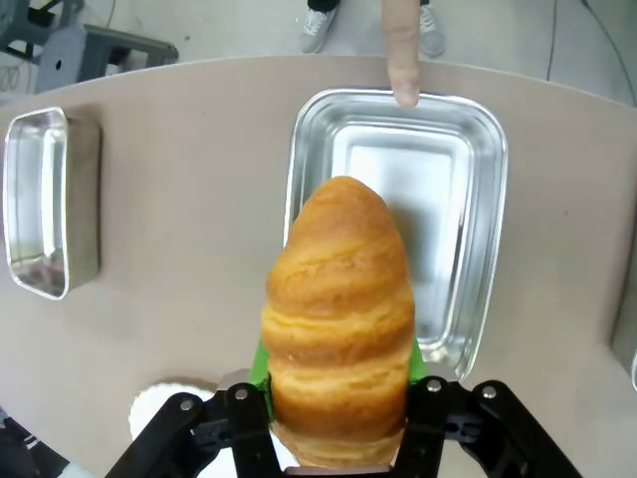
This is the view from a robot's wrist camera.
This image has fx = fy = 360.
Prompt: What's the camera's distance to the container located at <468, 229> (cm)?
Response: 24.1 cm.

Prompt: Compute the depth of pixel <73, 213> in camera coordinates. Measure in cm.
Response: 27.7 cm.

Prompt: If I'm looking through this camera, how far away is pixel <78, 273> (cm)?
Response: 29.3 cm.

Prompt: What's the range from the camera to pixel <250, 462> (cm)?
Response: 7.6 cm.

